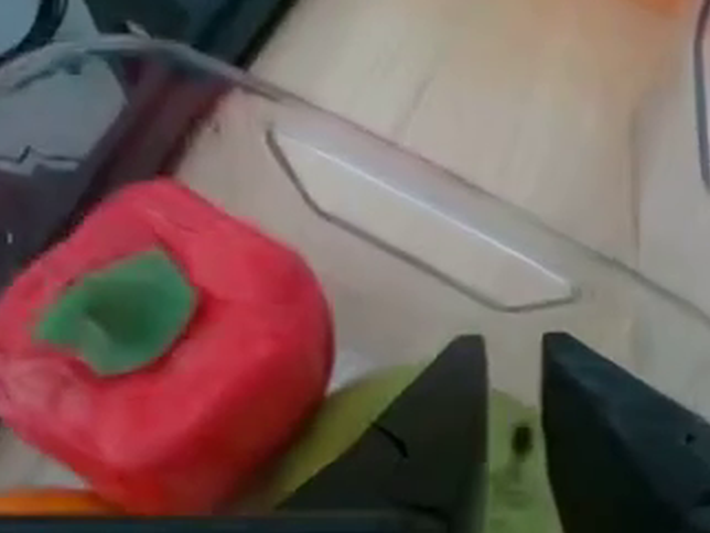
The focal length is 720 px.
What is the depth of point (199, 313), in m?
0.145
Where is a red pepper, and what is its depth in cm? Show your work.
Position in the image: (155, 335)
Edges: (61, 461), (265, 235)
Span in pixels = sqrt((265 - 61)**2 + (461 - 235)**2) = 304 px
Physical span ~ 5.9 cm
Depth = focal length * physical span / span in pixels = 720 * 5.9 / 304 = 14.0 cm
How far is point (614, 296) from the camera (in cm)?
24.6
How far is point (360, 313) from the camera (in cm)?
23.3
